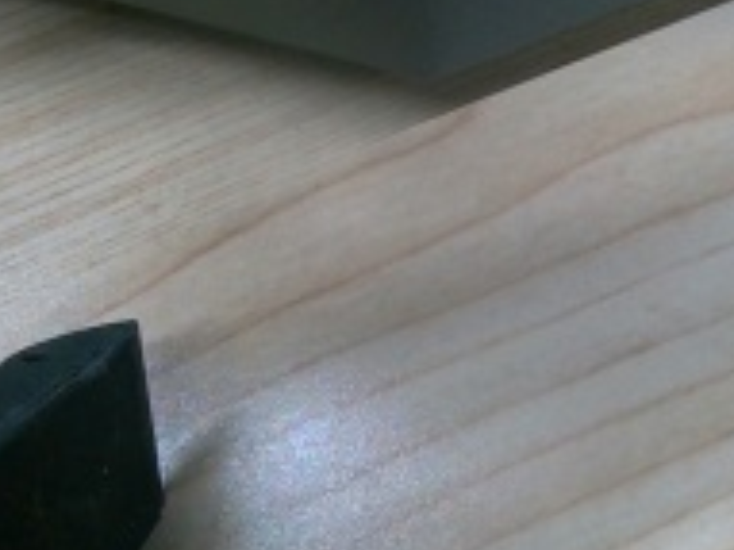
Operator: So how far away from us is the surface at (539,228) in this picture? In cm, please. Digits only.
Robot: 12.2
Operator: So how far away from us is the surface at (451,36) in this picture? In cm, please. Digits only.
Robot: 11.4
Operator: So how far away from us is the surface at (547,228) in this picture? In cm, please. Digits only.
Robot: 12.2
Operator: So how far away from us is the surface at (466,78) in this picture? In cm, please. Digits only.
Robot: 13.7
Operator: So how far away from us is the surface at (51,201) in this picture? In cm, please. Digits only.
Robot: 13.4
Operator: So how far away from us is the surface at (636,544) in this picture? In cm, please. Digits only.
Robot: 10.0
